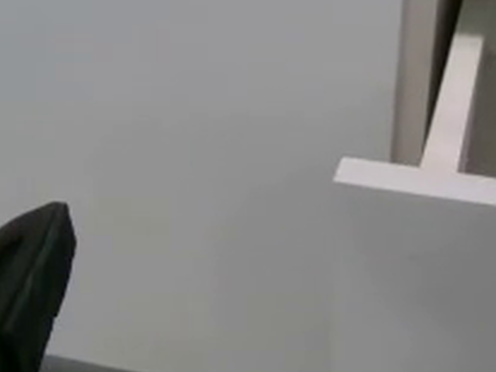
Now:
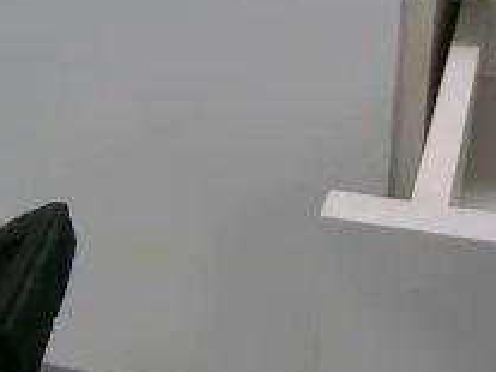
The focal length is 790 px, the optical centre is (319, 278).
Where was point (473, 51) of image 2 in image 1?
[476, 40]
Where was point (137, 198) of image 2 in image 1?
[136, 187]
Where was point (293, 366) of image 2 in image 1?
[293, 354]
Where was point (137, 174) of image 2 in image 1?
[135, 163]
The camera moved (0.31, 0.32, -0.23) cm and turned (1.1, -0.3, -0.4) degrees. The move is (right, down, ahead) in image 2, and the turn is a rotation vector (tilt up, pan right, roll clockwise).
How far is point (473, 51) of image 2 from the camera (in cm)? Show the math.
Match in image 1: (476, 40)
Lens distortion: small
With the camera's turn undone = (476, 40) rotated by (-1.1, 0.3, 0.4) degrees = (481, 57)
Parallax in x = 481 - 473 = 8 px, too small to triangulate
Depth by eye ≈ 48.4 cm
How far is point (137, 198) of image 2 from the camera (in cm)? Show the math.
Match in image 1: (136, 187)
Lens distortion: small
With the camera's turn undone = (136, 187) rotated by (-1.1, 0.3, 0.4) degrees = (141, 201)
Parallax in x = 141 - 137 = 4 px, too small to triangulate
Depth by eye ≈ 61.5 cm
